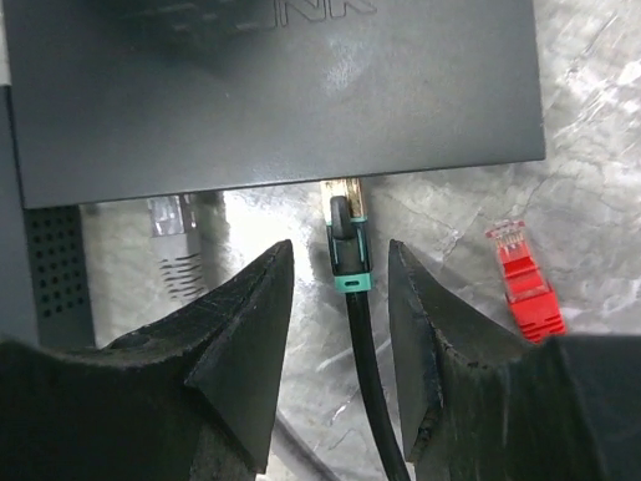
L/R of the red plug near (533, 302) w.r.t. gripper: right
